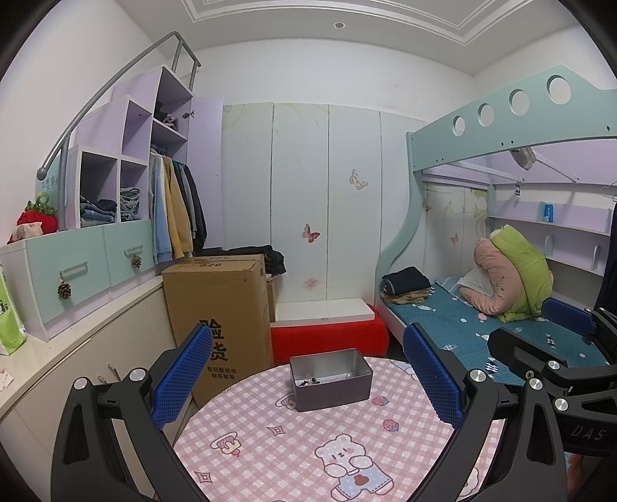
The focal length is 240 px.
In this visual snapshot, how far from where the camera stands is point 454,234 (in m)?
1.783

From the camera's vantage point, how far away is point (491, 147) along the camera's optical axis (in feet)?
2.536

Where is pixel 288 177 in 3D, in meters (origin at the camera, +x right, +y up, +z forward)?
(-0.152, 0.572, 1.604)

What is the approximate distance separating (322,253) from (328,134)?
2.889 ft

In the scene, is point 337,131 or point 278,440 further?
point 337,131

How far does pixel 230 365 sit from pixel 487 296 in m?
1.601

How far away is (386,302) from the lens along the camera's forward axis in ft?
5.278

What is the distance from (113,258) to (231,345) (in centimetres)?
65.1

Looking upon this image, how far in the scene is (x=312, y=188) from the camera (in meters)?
1.635

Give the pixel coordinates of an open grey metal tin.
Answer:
(331, 380)

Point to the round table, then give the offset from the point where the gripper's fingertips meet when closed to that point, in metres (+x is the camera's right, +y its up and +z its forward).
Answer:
(270,444), offset (-0.064, -0.266, 0.166)

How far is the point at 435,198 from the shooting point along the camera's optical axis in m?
1.712

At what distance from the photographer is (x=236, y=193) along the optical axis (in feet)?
5.202

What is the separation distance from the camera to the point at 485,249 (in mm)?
1349

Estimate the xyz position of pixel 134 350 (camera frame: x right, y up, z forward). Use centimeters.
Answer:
(-66.3, -34.4, 67.2)

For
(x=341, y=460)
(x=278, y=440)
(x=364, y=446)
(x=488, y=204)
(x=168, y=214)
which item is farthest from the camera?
(x=488, y=204)

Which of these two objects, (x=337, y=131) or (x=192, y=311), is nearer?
(x=192, y=311)

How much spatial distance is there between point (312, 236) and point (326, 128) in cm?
81.1

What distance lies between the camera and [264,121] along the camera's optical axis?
1.502 meters
